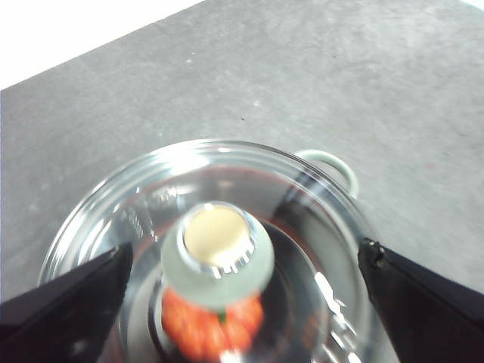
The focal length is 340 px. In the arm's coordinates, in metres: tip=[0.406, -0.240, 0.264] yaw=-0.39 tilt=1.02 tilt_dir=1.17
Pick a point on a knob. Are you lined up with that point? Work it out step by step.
Knob: pixel (217, 254)
Spot straight below the gripper: (245, 349)
Offset right in the picture: about -0.017 m
Offset up in the picture: about 0.028 m
Picture right, in the arm's axes = (cos(yaw), sin(yaw)) = (cos(-0.39), sin(-0.39)) = (0.925, -0.380)
Picture up, in the arm's axes = (-sin(yaw), cos(yaw)) = (0.380, 0.925)
Move = offset right * picture right + offset up * picture up = -0.017 * (0.925, -0.380) + 0.028 * (0.380, 0.925) = (-0.005, 0.032) m
New position = tip + move = (0.406, -0.240) + (-0.005, 0.032) = (0.401, -0.208) m
Length of the move = sqrt((-0.005)^2 + 0.032^2) = 0.032 m
Lined up (within 0.02 m)? 0.032 >= 0.02, so no
